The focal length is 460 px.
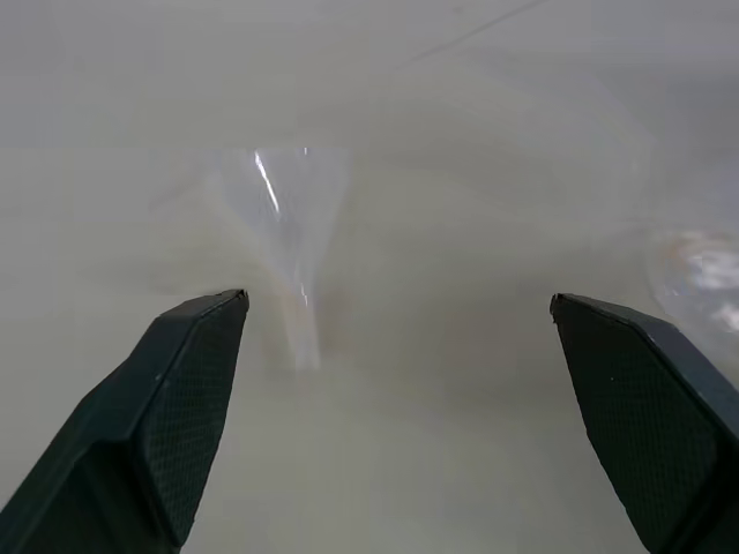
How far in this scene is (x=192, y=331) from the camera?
7.1 cm

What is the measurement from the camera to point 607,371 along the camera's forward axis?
0.08 meters

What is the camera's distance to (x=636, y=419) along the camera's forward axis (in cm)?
7.0

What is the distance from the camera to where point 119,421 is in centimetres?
5.6

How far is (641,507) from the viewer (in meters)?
0.07

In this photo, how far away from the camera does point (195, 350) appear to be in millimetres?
71

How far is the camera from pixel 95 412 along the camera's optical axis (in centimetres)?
5.8

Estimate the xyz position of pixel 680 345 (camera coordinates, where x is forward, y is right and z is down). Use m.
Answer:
(0.068, 0.047, 0.010)

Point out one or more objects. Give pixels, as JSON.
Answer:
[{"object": "funnel", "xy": [291, 225]}]

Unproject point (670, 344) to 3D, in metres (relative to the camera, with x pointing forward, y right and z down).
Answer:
(0.069, 0.046, 0.010)

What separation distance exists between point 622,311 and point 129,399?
8.1 centimetres

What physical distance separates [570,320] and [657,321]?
0.75 inches

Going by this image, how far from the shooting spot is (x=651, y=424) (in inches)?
2.64

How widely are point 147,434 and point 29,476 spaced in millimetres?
13
